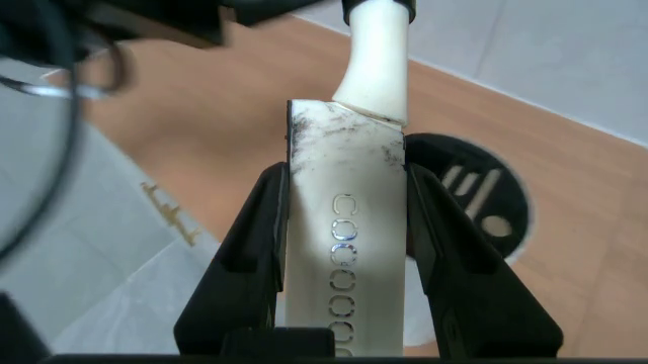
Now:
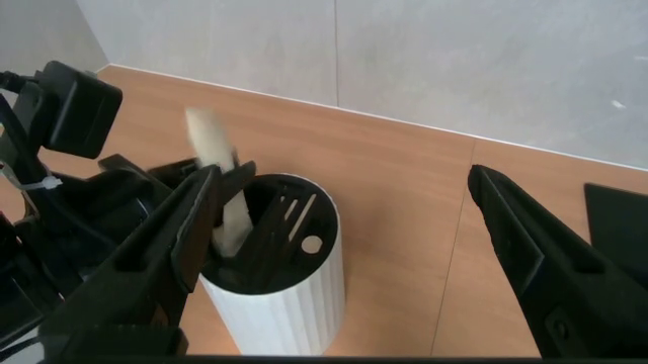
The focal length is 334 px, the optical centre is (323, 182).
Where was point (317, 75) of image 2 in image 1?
[462, 39]
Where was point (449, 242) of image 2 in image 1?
[600, 260]
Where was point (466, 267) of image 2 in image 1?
[623, 295]
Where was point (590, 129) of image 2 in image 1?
out of view
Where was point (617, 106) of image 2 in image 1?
out of view
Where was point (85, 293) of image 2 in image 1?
on the gripper
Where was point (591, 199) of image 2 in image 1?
out of view
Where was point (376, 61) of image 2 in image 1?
[546, 33]
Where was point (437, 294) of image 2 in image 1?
[583, 316]
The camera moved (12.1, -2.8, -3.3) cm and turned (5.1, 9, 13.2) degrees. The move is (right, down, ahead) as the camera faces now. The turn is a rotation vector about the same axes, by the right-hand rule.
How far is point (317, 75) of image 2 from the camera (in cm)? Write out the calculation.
Same point in image 1: (462, 39)
Lens distortion: small
Without the rotation = (462, 39) rotated by (-5.1, -9, -13.2) degrees = (371, 58)
Shift in x = 371 − 317 = 54 px
Pixels from centre = 371 − 323 = 48 px
Depth = (focal length × move right − pixels from centre × move ahead) ÷ shift = (334 × 12.1 − 48 × (-3.3)) ÷ 54 = (4041.4 − (-158.4)) ÷ 54 = 4199.8 ÷ 54 = 77.8 cm
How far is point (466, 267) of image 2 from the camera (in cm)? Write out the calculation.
Same point in image 1: (623, 295)
Lens distortion: small
Without the rotation = (623, 295) rotated by (-5.1, -9, -13.2) degrees = (563, 253)
Shift in x = 563 − 466 = 97 px
Pixels from centre = 563 − 323 = 240 px
Depth = (focal length × move right − pixels from centre × move ahead) ÷ shift = (334 × 12.1 − 240 × (-3.3)) ÷ 97 = (4041.4 − (-792)) ÷ 97 = 4833.4 ÷ 97 = 49.8 cm
